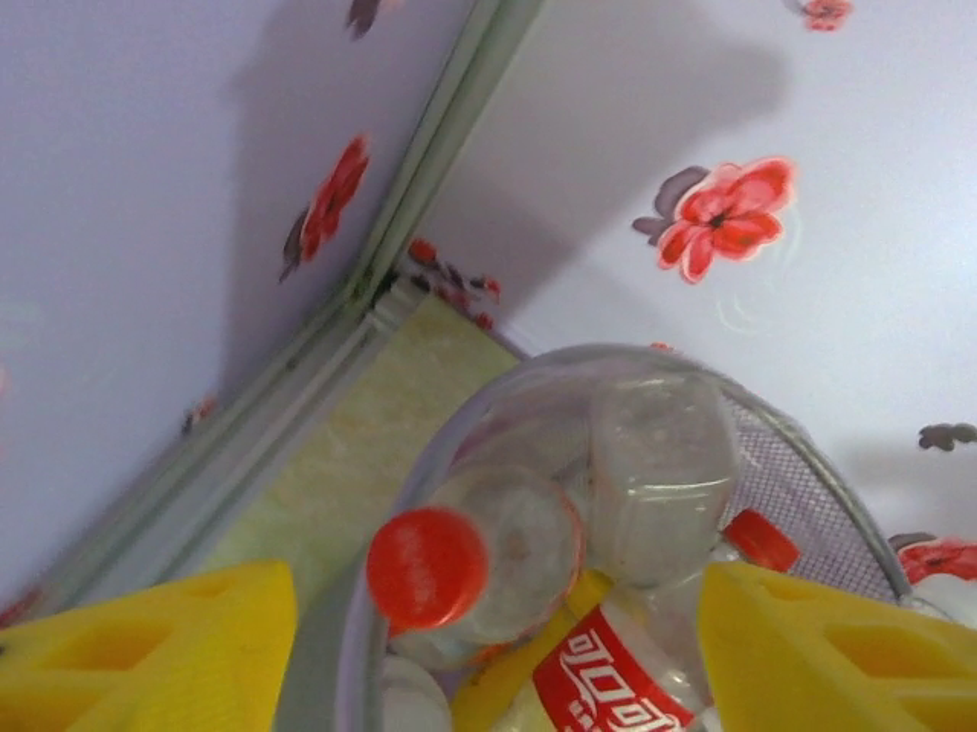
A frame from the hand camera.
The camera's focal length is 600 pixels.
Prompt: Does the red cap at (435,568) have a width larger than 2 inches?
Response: No.

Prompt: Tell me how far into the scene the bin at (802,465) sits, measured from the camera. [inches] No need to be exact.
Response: 12 inches.

